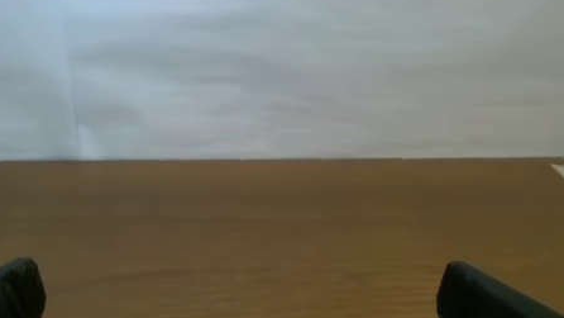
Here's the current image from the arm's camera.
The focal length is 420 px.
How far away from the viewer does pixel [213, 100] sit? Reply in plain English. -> Pixel [213, 100] appears at a camera distance of 62.5 cm.
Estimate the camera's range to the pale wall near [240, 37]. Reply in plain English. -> The photo places the pale wall near [240, 37] at a depth of 58.8 cm.
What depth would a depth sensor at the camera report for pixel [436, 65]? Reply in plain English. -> The depth at pixel [436, 65] is 64.0 cm.
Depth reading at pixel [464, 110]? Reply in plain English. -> In this image, the depth of pixel [464, 110] is roughly 68.1 cm.
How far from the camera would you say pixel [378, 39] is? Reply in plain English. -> Along the camera's viewing axis, pixel [378, 39] is 61.2 cm out.
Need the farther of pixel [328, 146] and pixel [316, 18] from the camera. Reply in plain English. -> From the camera's viewpoint, the farther of pixel [328, 146] and pixel [316, 18] is pixel [328, 146].
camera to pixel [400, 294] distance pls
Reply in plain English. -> The photo places pixel [400, 294] at a depth of 42.6 cm.
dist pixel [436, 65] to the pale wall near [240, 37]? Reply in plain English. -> The segment joining pixel [436, 65] and the pale wall near [240, 37] has a length of 29.4 cm.
